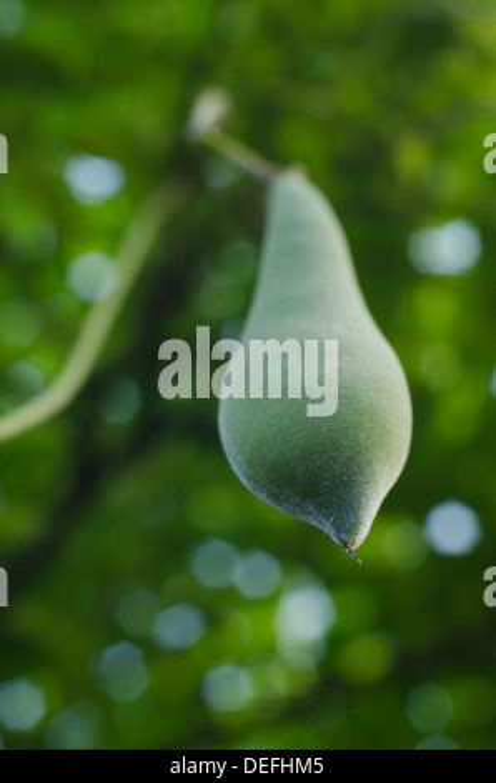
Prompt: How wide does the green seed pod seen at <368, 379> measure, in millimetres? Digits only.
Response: 28

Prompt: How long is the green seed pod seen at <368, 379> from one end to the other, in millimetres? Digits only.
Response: 58

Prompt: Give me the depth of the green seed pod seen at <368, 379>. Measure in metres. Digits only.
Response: 0.213

